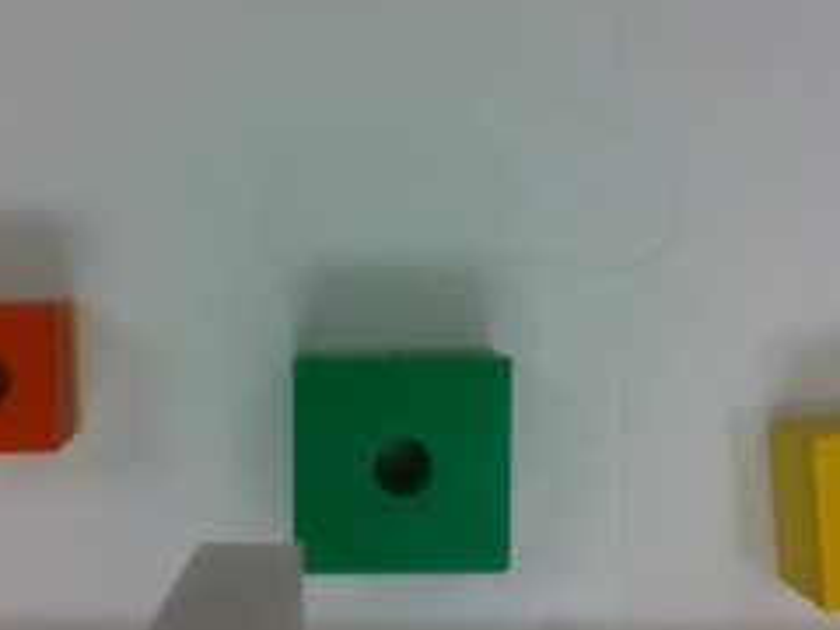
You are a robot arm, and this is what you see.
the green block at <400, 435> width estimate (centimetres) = 5.4
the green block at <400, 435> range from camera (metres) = 0.271
